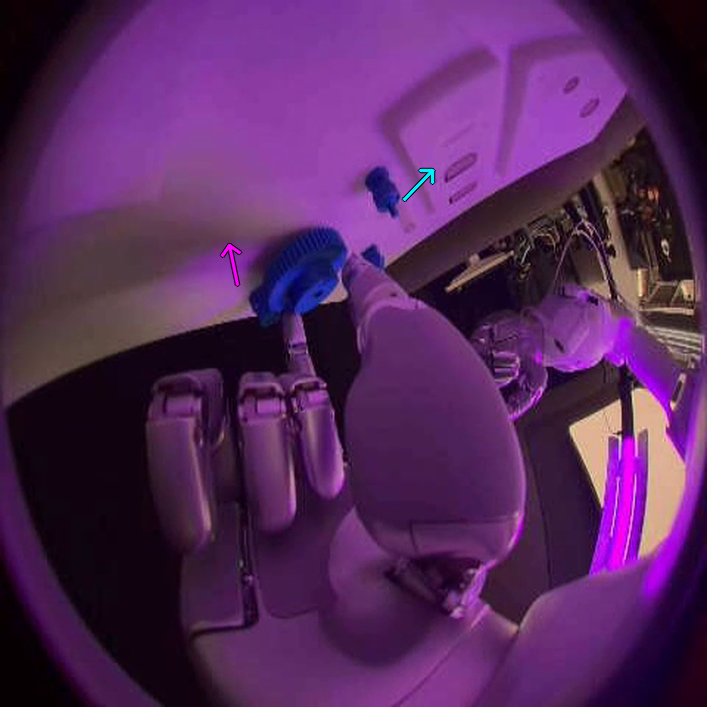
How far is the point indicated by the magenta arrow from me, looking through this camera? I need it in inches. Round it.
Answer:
3 inches.
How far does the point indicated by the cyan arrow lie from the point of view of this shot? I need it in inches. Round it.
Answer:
3 inches.
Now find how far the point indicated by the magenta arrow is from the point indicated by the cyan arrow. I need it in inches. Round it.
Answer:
4 inches.
